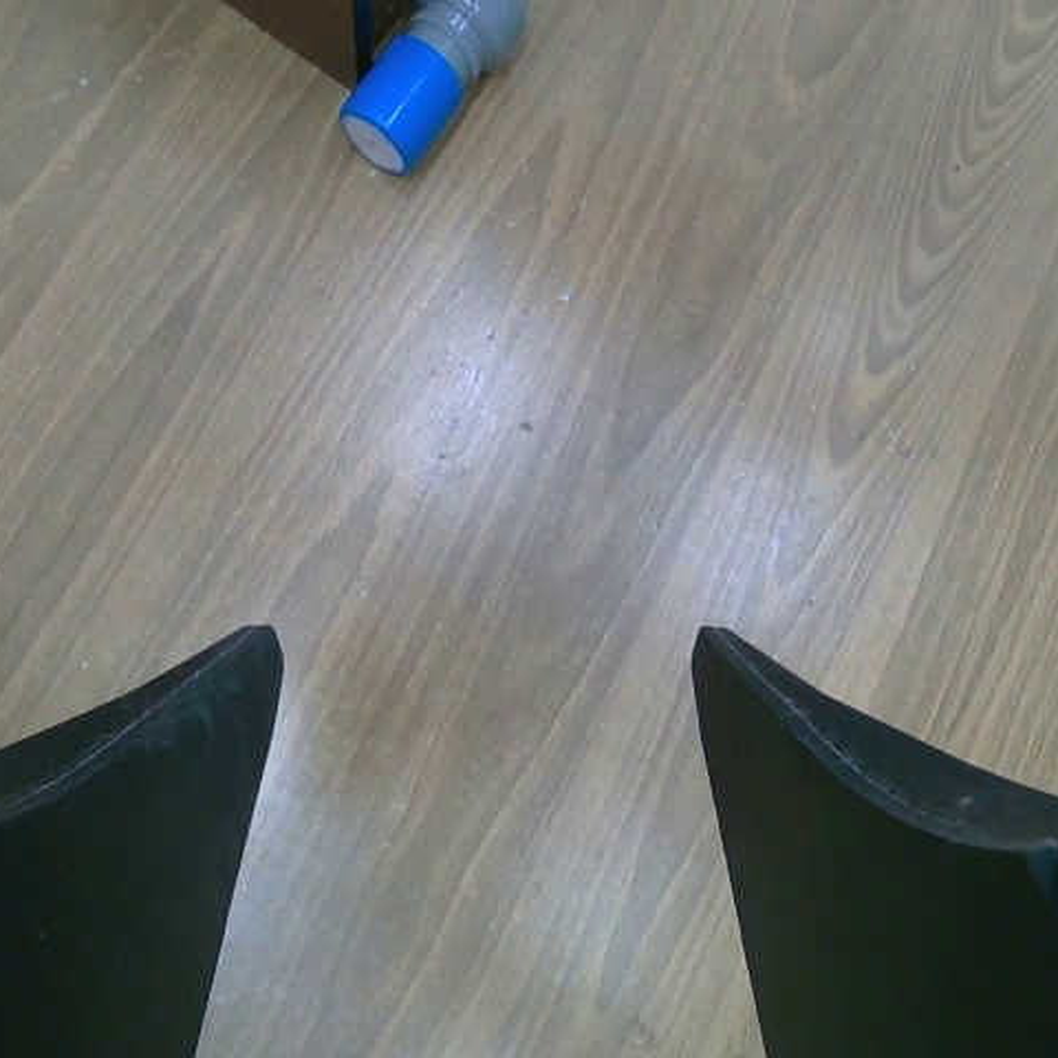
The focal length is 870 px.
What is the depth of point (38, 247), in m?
0.27
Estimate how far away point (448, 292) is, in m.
0.28
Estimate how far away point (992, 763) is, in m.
0.28
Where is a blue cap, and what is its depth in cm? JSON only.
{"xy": [400, 109], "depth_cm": 26.0}
